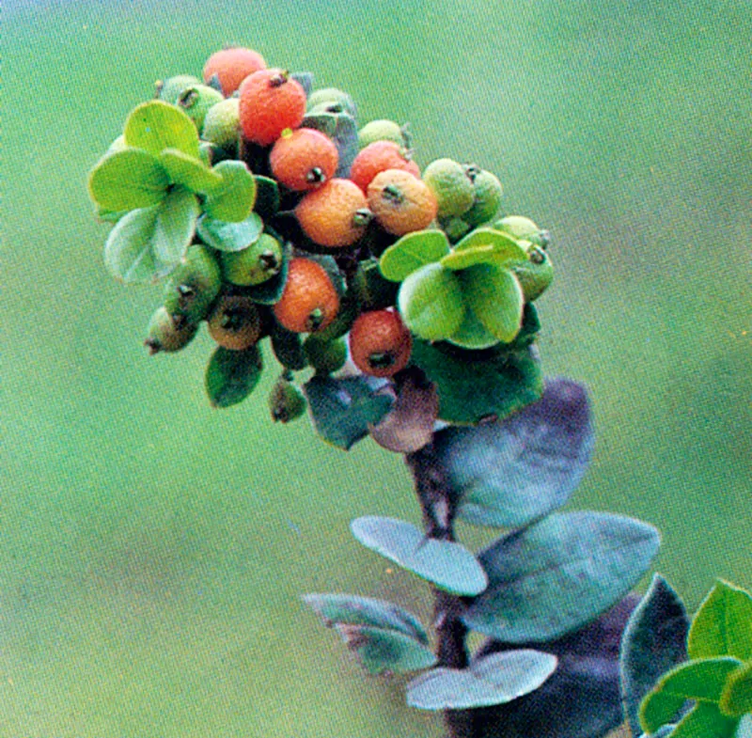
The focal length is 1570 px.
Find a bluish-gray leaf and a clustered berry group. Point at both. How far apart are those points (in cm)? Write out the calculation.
Bluish-gray leaf: at (559, 574), depth ≈ 21.8 cm
Clustered berry group: at (307, 231), depth ≈ 20.1 cm
Difference across the image ≈ 5.8 cm
Depth difference = 21.8 − 20.1 = 1.7 cm
Total distance = √(difference across the image² + depth difference²) = √(5.8² + 1.7²) = 6.0 cm
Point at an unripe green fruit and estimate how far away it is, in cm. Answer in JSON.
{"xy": [193, 284], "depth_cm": 19.6}
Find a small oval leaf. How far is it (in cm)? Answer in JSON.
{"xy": [482, 681], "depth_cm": 20.5}
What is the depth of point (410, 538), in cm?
21.0
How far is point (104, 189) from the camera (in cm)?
18.8
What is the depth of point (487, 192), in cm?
20.9
